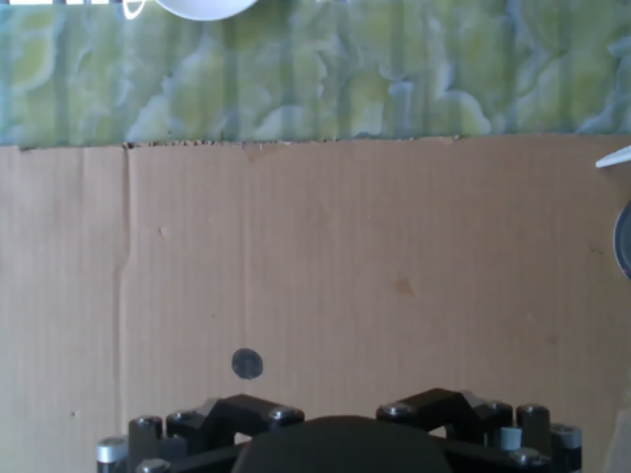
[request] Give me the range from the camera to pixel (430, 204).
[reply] around 409 mm
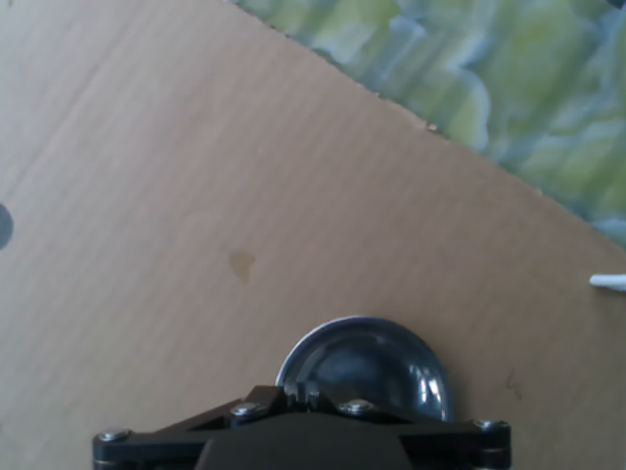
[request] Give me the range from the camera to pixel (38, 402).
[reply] around 276 mm
